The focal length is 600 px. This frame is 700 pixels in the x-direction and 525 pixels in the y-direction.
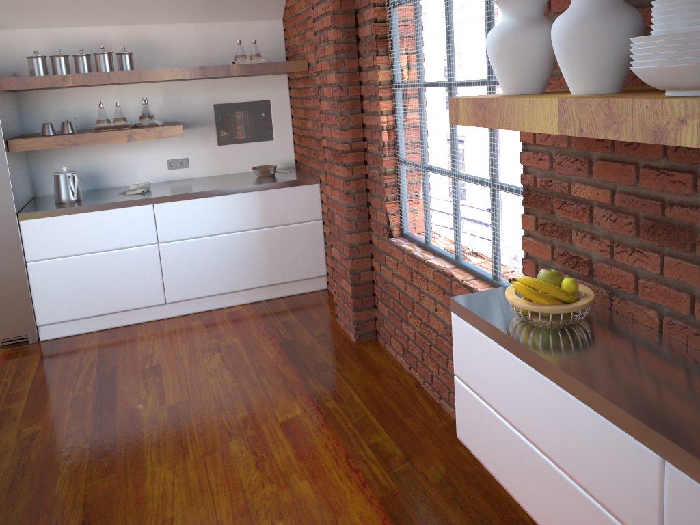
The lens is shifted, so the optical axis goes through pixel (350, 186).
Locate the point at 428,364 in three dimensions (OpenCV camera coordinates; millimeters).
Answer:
(388, 871, 2957)

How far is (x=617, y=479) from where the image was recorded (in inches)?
48.6

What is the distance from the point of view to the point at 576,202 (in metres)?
1.78

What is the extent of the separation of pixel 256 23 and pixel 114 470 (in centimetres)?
338

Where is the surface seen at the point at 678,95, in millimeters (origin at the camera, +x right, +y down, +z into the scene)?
(573, -160, 1049)

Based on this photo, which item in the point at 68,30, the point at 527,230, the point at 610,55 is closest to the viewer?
the point at 610,55

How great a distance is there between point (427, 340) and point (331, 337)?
926 mm

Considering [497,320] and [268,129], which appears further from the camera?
[268,129]

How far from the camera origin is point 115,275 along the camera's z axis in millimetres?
4034

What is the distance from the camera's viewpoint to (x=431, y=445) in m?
2.55

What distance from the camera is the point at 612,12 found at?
4.10 feet

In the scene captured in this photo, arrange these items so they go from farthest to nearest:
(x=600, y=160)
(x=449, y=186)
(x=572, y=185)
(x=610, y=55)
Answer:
(x=449, y=186)
(x=572, y=185)
(x=600, y=160)
(x=610, y=55)

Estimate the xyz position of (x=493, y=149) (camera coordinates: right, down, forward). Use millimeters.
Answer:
(550, -144, 2312)

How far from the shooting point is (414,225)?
3035mm

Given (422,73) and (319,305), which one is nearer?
(422,73)

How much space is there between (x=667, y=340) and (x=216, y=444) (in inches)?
77.7

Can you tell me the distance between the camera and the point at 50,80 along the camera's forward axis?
12.4ft

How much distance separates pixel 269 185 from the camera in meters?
4.29

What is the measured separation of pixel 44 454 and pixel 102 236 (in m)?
1.58

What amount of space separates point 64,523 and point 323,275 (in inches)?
98.9

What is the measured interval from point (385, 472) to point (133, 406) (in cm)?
140

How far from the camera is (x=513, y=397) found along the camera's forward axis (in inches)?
62.2

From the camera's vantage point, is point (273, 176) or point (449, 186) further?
point (449, 186)
